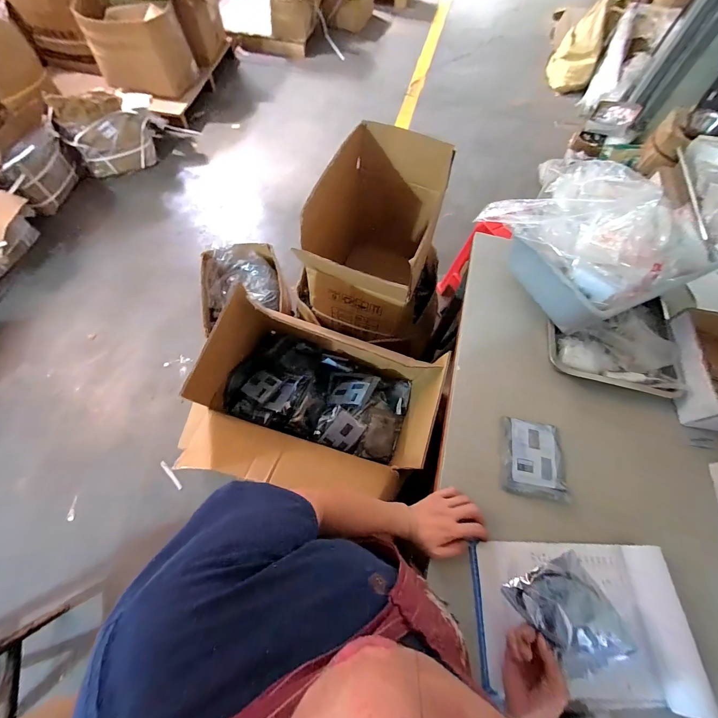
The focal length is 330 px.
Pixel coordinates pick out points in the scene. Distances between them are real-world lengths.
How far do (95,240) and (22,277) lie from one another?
1.312ft

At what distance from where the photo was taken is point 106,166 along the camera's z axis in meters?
2.074

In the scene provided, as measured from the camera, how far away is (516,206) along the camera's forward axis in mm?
681

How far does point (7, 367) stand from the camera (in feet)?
5.005

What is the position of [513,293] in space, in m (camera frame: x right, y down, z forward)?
(0.395, -0.167, 0.832)

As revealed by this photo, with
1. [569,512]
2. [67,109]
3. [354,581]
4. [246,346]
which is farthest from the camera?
[67,109]

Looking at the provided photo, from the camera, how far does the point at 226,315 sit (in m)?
0.728

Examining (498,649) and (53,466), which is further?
(53,466)

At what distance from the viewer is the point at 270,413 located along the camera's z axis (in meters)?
0.919

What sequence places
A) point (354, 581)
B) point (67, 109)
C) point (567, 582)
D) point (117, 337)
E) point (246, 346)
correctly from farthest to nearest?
point (67, 109) > point (117, 337) > point (246, 346) > point (567, 582) > point (354, 581)

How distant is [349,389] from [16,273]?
203.6cm

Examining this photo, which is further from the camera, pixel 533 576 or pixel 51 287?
pixel 51 287

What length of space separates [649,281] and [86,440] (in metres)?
1.989

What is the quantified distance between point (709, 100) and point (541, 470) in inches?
87.32

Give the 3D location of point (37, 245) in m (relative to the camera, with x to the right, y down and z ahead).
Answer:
(-1.788, -0.632, 1.832)

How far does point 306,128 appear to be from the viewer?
221.4cm

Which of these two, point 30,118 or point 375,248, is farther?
point 30,118

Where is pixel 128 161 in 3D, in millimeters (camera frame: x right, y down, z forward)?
(-1495, -1284, 2135)

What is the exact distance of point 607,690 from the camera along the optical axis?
0.504m

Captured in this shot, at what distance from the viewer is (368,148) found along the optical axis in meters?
1.090

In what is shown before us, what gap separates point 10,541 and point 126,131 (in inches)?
88.61

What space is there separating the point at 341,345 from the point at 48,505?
1394 millimetres

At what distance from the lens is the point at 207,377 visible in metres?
0.744
